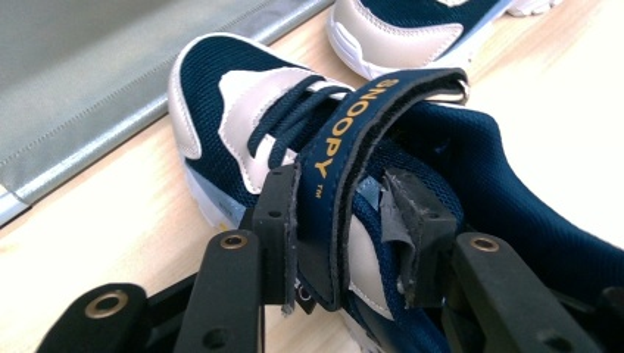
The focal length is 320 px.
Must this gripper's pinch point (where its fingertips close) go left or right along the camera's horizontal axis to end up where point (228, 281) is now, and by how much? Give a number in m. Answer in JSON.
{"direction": "left", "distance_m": 0.025}

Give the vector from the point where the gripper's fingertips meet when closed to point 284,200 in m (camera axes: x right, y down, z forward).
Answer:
(-0.016, -0.001, -0.033)

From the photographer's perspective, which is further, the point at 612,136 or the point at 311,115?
the point at 612,136

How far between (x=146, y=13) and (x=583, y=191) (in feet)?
0.98

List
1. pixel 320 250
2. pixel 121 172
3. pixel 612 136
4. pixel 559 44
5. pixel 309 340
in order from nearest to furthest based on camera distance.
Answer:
1. pixel 320 250
2. pixel 309 340
3. pixel 121 172
4. pixel 612 136
5. pixel 559 44

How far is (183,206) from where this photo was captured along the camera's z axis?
0.569 feet

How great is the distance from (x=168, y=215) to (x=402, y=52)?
0.506ft

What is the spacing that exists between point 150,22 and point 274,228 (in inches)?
7.88

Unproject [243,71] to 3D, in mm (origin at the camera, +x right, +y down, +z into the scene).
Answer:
(-29, -45, 136)

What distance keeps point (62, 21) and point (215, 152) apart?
0.17 meters

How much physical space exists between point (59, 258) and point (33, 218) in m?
0.03

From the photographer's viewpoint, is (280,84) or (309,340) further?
(309,340)

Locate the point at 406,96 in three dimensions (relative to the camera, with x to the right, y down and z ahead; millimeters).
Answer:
(27, -23, 90)

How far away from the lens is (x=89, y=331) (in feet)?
0.17

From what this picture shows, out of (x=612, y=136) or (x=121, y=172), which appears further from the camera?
(x=612, y=136)

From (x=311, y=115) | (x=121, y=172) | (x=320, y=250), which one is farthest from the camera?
(x=121, y=172)

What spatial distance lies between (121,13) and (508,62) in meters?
0.27

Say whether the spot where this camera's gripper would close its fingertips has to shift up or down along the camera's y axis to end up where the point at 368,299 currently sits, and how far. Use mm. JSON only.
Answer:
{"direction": "down", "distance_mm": 28}

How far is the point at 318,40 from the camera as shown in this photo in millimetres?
218

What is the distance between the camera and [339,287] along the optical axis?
9.3 centimetres

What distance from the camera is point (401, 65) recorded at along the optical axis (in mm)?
180

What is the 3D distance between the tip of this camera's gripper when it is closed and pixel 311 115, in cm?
3.3

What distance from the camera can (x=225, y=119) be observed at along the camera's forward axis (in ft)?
0.41

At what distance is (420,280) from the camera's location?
0.254 feet

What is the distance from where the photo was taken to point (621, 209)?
7.55 inches

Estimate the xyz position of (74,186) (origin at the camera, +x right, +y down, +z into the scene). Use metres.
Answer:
(-0.130, 0.005, 0.173)

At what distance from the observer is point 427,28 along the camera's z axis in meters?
0.17
